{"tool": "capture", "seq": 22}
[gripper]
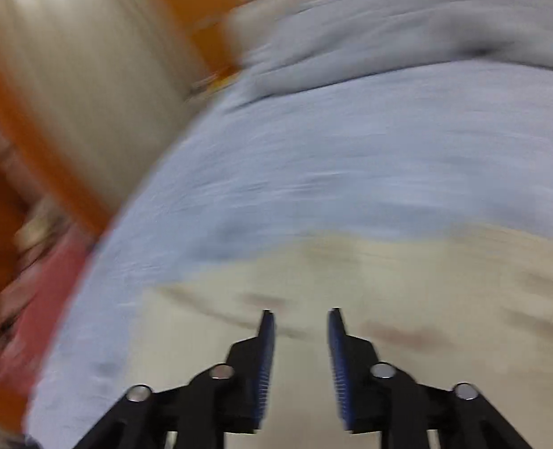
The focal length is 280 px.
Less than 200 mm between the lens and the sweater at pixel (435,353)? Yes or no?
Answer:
Yes
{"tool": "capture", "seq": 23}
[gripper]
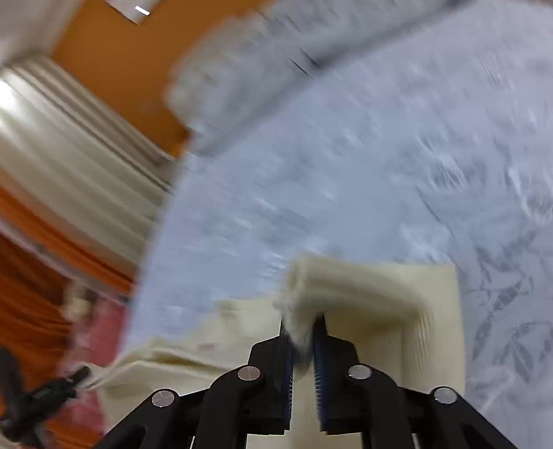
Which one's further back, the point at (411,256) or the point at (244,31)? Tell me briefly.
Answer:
The point at (244,31) is the more distant one.
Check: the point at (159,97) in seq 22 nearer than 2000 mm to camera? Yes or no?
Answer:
Yes
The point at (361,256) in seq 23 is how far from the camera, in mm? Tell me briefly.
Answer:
Roughly 314 mm from the viewpoint.
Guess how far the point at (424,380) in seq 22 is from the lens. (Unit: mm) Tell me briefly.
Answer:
Maybe 118 mm.
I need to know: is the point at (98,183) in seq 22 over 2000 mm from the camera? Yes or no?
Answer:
No
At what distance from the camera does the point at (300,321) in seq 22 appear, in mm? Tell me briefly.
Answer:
181 mm from the camera.
